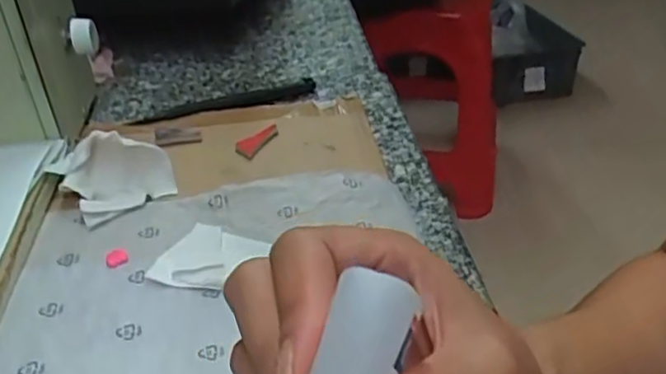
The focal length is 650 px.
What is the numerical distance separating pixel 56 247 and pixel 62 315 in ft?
0.180

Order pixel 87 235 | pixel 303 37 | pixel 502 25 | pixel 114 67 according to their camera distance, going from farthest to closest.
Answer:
pixel 502 25 → pixel 303 37 → pixel 114 67 → pixel 87 235

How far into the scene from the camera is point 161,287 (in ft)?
1.140

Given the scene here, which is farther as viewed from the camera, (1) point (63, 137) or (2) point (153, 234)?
(1) point (63, 137)

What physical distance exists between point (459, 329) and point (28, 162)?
0.368 metres

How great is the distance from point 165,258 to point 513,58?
2092mm

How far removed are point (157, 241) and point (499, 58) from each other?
1.977m

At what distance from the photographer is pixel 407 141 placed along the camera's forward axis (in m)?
0.484

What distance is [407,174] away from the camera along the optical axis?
0.450 metres

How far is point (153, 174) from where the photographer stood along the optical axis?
0.416m

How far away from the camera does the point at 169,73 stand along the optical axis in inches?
23.88

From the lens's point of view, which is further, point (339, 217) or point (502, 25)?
point (502, 25)

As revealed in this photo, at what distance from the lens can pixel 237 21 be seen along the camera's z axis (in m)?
0.666

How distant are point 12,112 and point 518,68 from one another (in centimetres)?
202.7

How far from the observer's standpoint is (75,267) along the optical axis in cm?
36.2

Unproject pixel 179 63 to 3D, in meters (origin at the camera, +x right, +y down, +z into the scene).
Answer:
(-0.146, -0.118, 0.620)

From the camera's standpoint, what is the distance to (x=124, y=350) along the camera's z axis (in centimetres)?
31.5

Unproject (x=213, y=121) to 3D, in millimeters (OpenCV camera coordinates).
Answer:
(-92, -50, 502)

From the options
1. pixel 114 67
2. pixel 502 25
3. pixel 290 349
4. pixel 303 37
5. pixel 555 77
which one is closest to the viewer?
pixel 290 349

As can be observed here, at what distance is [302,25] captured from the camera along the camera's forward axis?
0.714 m

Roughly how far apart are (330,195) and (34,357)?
0.181 meters

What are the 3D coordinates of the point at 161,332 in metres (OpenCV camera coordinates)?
(-0.084, 0.072, 0.322)

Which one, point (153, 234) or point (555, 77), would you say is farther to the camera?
point (555, 77)
